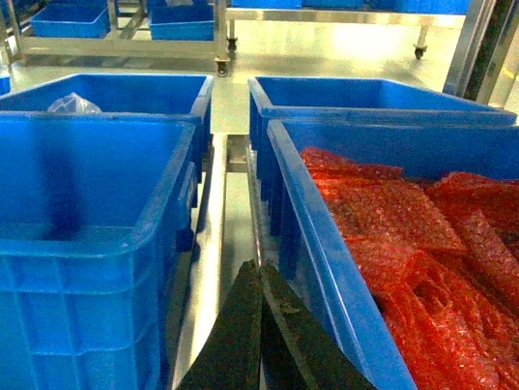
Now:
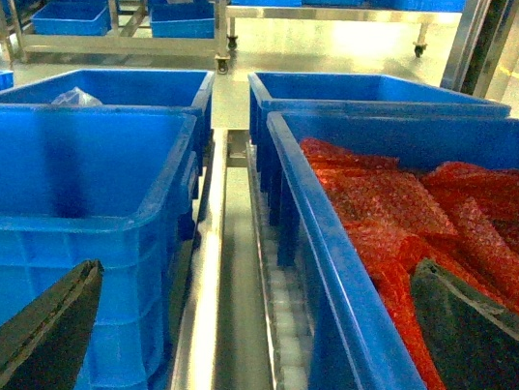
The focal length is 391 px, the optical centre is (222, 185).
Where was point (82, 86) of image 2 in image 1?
[79, 91]
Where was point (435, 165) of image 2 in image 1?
[440, 175]
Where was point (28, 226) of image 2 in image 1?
[16, 251]
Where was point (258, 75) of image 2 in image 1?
[258, 79]
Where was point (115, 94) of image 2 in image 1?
[113, 100]
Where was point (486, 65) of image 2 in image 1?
[490, 69]
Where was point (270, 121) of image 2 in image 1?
[270, 129]
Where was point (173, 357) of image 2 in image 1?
[171, 378]
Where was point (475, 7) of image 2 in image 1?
[479, 10]
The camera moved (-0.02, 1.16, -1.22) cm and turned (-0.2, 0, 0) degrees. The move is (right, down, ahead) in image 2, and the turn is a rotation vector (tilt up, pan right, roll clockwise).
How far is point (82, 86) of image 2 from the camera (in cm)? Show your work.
Same point in image 1: (79, 91)
Lens distortion: small
Without the rotation = (79, 91) rotated by (0.2, 0, 0) degrees = (79, 90)
Shift in y = 90 - 86 = 4 px, too small to triangulate
Depth ~ 95.4 cm
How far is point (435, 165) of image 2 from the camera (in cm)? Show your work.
Same point in image 1: (440, 175)
Lens distortion: small
Without the rotation = (440, 175) rotated by (0.2, 0, 0) degrees = (440, 174)
Shift in y = 174 - 165 = 9 px, too small to triangulate
Depth ~ 57.4 cm
